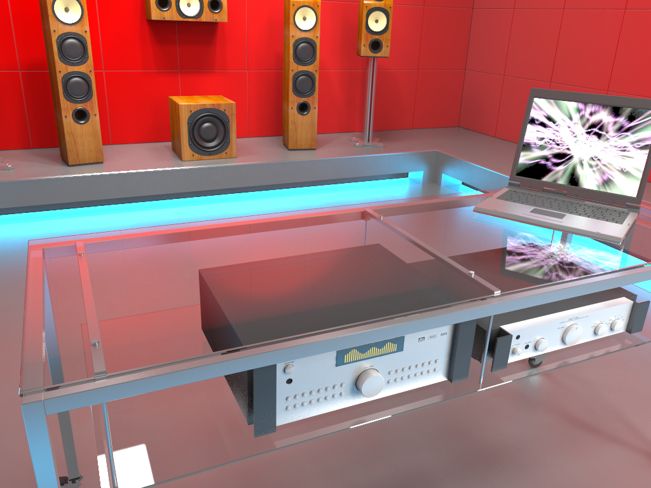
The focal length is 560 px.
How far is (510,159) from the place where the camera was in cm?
398

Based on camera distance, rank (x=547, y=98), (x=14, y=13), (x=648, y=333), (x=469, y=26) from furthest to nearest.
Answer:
(x=469, y=26) → (x=14, y=13) → (x=547, y=98) → (x=648, y=333)

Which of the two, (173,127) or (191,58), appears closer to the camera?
(173,127)

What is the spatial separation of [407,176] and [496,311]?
136 inches

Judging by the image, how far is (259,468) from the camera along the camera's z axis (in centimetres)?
152

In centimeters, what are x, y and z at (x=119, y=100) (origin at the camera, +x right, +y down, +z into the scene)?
(-142, -99, 388)

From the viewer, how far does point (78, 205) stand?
3.45m

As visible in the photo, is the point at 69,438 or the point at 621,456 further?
the point at 621,456

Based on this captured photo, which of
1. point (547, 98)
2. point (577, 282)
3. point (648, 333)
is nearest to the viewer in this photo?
point (577, 282)

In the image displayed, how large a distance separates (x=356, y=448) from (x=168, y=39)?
3238mm

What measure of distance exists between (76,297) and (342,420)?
50 centimetres

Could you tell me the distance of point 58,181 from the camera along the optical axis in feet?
10.4

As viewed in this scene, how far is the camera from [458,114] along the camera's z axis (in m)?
5.11

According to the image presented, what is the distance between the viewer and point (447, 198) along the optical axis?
1.53 metres

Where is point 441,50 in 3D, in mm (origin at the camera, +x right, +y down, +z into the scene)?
(990, -1651, 4809)

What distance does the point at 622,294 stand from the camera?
129 centimetres

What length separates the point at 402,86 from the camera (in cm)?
477

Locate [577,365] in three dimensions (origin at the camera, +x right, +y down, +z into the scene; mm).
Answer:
(911, 440, 2038)

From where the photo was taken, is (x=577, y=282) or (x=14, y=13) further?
(x=14, y=13)

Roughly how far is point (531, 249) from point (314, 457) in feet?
2.72

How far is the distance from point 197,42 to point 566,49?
2603 mm

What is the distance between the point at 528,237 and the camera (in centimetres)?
127

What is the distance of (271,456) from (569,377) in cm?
109
